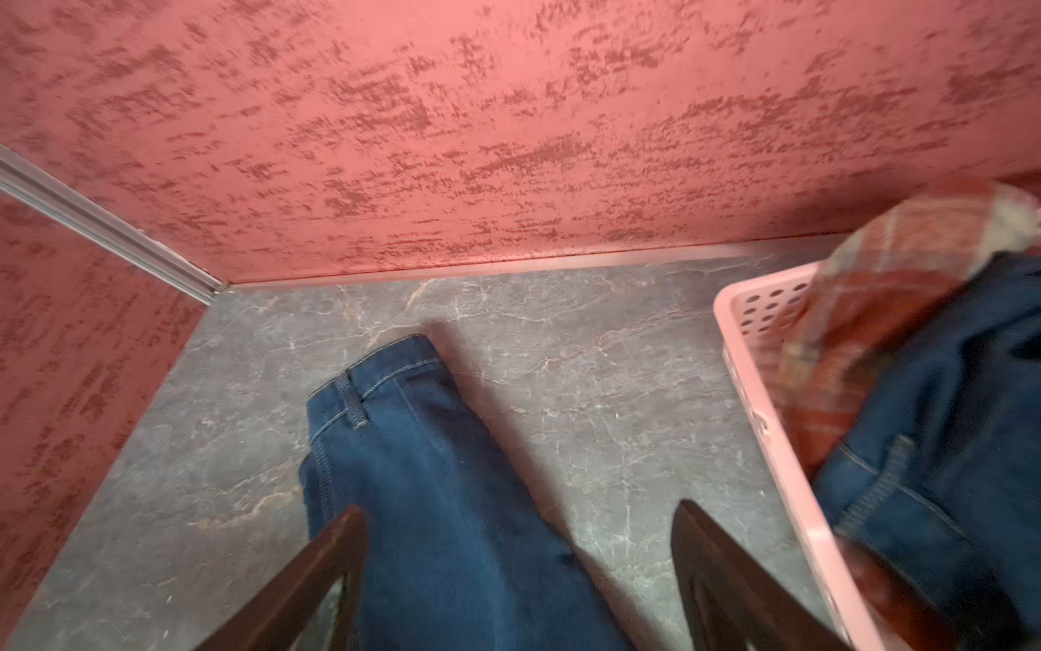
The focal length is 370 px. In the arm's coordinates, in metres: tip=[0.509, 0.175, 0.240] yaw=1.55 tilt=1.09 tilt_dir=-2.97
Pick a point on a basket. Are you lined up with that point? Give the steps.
Basket: at (757, 304)
Where the gripper would land if it went straight down: (616, 559)
Error right in the picture ≈ 0.129 m
Error up in the picture ≈ 0.139 m
Picture right, in the arm's axes = (cos(yaw), sin(yaw)) = (cos(1.55), sin(1.55)) = (0.021, 1.000)
Picture up, in the arm's axes = (-sin(yaw), cos(yaw)) = (-1.000, 0.021)
Move = error right × picture right + error up × picture up = 0.129 × (0.021, 1.000) + 0.139 × (-1.000, 0.021) = (-0.136, 0.132) m
Target = tip + move = (0.509, 0.175) + (-0.136, 0.132) = (0.373, 0.307) m
Distance to move = √((-0.136)² + 0.132²) = 0.190 m
Lined up (within 0.02 m)? 0.190 ≥ 0.02, so no
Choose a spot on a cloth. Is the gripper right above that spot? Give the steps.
Cloth: at (475, 577)
Where the gripper would land if it went straight down: (616, 559)
Error right in the picture ≈ -0.103 m
Error up in the picture ≈ -0.009 m
Picture right, in the arm's axes = (cos(yaw), sin(yaw)) = (cos(1.55), sin(1.55)) = (0.021, 1.000)
Picture up, in the arm's axes = (-sin(yaw), cos(yaw)) = (-1.000, 0.021)
Move = error right × picture right + error up × picture up = -0.103 × (0.021, 1.000) + (-0.009) × (-1.000, 0.021) = (0.007, -0.103) m
Target = tip + move = (0.509, 0.175) + (0.007, -0.103) = (0.516, 0.072) m
Distance to move = √(0.007² + (-0.103)²) = 0.103 m
Lined up (within 0.02 m)? 0.103 ≥ 0.02, so no
